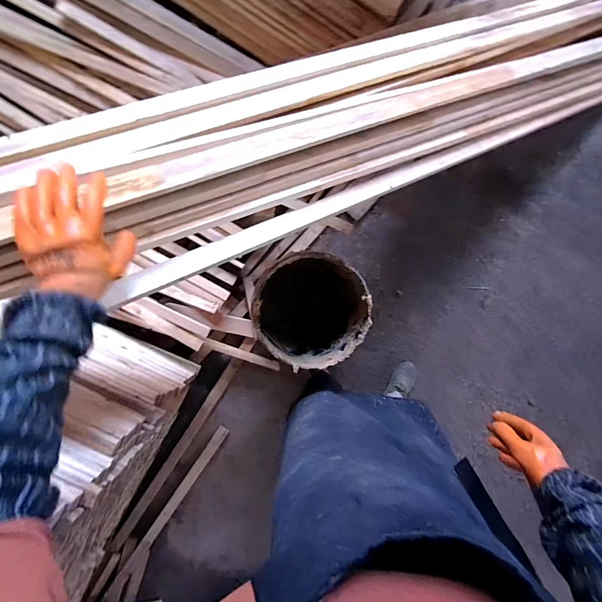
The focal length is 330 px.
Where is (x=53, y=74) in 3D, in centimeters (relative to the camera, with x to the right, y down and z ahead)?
(-79.3, -72.5, 104.7)

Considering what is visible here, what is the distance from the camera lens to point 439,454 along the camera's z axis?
0.691m

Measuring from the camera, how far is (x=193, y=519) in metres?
1.336

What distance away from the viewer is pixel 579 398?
1.336 m

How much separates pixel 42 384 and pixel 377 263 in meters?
1.091

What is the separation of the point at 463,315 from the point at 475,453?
0.557m

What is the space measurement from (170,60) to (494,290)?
1.392 metres

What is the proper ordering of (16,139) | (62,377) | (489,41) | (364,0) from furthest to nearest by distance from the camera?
(364,0) → (489,41) → (16,139) → (62,377)

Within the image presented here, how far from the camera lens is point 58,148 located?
555mm

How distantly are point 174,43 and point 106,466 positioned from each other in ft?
3.990

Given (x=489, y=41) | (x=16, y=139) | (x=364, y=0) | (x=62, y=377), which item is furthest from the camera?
(x=364, y=0)

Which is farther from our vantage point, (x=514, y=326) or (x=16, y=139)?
(x=514, y=326)

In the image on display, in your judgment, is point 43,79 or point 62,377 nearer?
point 62,377

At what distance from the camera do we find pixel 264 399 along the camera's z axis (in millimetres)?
1299

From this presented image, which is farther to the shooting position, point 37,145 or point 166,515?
point 166,515

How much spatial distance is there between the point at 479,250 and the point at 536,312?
1.107 ft

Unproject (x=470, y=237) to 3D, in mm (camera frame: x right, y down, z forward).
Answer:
(643, -241, 1243)

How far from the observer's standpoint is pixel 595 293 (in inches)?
49.57

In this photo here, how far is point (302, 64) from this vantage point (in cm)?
76.5

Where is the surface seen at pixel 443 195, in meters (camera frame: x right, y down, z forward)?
(0.515, -0.383, 1.188)

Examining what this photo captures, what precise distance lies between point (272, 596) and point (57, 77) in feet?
4.745

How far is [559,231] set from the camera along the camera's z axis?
1205 millimetres

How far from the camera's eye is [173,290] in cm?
106.8
